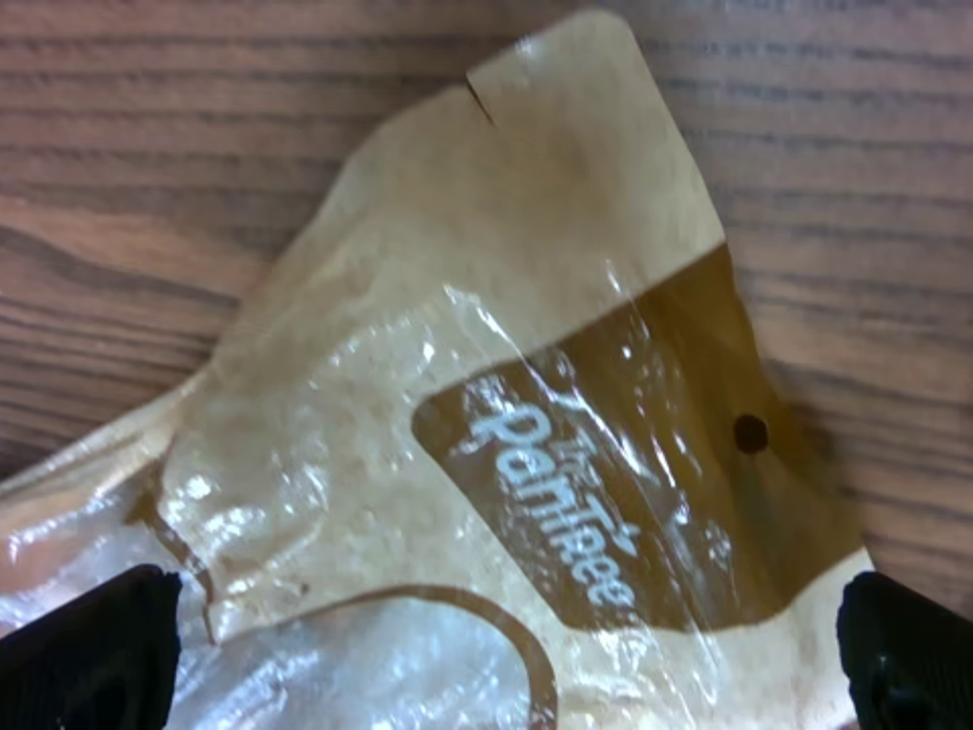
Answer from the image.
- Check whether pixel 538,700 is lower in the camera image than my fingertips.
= yep
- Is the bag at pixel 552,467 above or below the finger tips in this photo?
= above
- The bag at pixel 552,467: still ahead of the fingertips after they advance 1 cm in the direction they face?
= yep
